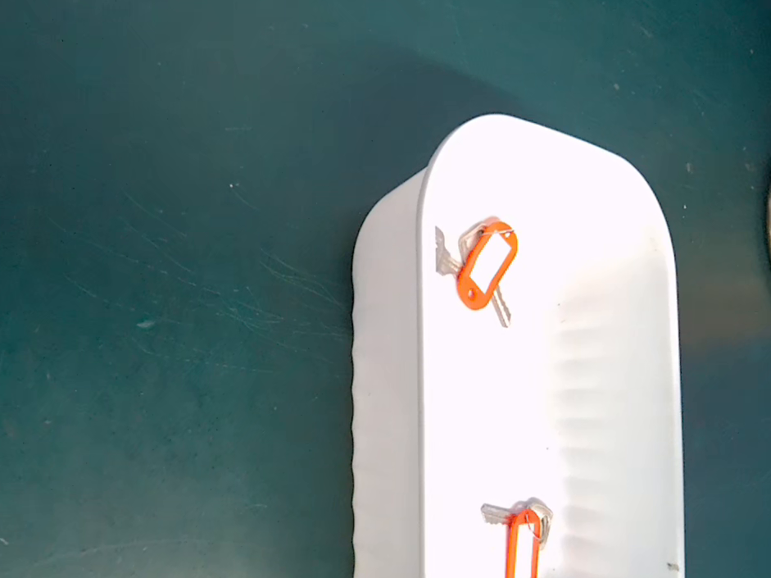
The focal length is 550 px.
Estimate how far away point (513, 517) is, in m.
0.29
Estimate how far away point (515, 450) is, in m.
0.29
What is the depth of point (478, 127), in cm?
20.2
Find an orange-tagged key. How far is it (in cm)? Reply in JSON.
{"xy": [494, 251], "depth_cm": 28.0}
